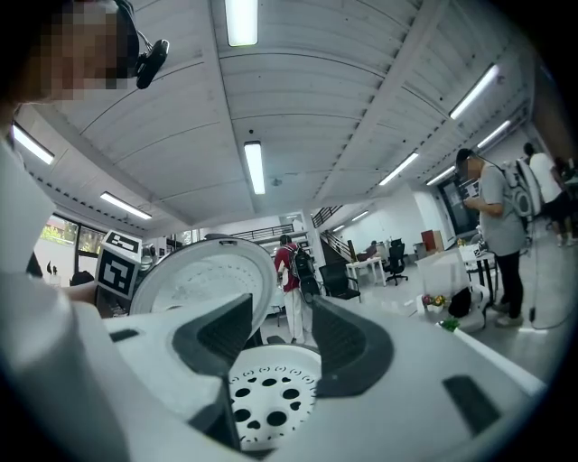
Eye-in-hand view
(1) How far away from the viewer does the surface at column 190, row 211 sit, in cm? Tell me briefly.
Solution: The estimated depth of the surface at column 190, row 211 from the camera is 301.4 centimetres.
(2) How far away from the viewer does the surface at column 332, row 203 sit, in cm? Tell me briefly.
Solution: The estimated depth of the surface at column 332, row 203 from the camera is 397.5 centimetres.
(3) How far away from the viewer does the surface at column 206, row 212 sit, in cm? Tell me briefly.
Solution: The estimated depth of the surface at column 206, row 212 from the camera is 326.2 centimetres.
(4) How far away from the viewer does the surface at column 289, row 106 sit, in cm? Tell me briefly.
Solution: The estimated depth of the surface at column 289, row 106 from the camera is 128.7 centimetres.
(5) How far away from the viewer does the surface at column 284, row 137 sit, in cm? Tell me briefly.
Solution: The estimated depth of the surface at column 284, row 137 from the camera is 175.3 centimetres.
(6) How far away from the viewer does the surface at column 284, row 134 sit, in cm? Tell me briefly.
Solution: The estimated depth of the surface at column 284, row 134 from the camera is 170.1 centimetres.
